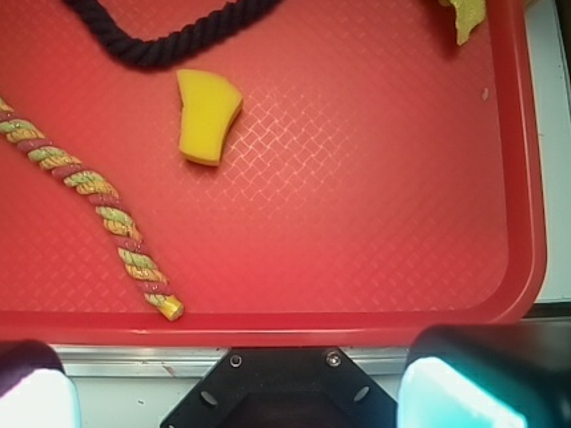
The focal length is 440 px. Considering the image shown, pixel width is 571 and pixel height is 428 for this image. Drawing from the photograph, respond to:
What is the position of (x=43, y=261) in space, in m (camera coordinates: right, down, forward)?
(-0.162, 0.032, 0.277)

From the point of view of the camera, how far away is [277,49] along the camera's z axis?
0.306 meters

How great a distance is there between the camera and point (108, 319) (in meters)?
0.273

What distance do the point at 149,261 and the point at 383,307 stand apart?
15.6 centimetres

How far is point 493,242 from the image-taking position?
0.310 meters

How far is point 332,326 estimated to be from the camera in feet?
0.928

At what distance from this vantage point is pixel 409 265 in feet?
0.993

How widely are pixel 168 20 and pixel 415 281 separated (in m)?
0.248

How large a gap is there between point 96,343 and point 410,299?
20.6 centimetres

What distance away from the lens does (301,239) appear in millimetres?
297

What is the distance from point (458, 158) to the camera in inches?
12.32

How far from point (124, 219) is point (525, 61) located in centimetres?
29.0

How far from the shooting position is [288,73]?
30.5cm

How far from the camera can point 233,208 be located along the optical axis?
29.4 cm

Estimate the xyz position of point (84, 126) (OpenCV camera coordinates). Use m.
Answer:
(-0.138, -0.061, 0.287)

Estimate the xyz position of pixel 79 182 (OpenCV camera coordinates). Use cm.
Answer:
(-13.7, -2.1, 27.8)

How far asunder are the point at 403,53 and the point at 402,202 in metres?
0.105

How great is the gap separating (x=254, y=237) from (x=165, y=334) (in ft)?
0.279
